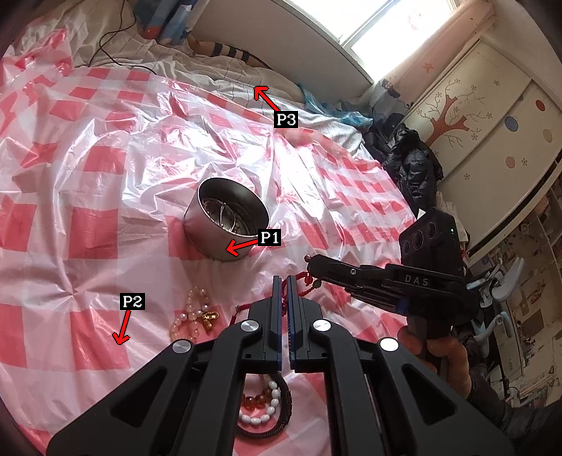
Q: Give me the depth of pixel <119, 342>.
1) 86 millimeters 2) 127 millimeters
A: 2) 127 millimeters
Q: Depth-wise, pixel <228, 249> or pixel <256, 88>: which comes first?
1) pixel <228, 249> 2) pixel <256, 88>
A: 1) pixel <228, 249>
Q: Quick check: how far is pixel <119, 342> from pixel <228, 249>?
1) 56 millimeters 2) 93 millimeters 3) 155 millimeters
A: 3) 155 millimeters
